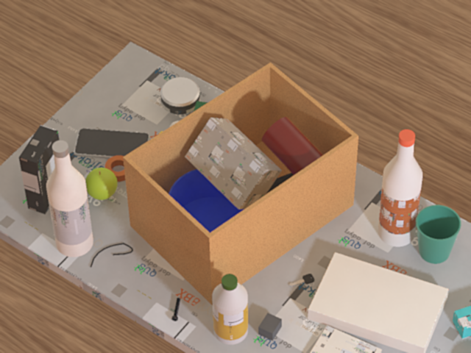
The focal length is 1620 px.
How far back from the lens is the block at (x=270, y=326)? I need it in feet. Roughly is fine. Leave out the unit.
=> 10
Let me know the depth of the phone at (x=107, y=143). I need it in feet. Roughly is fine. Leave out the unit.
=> 11
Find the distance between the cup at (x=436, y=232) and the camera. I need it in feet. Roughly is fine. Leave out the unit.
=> 11
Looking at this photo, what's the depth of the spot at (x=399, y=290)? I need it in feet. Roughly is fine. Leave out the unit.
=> 10
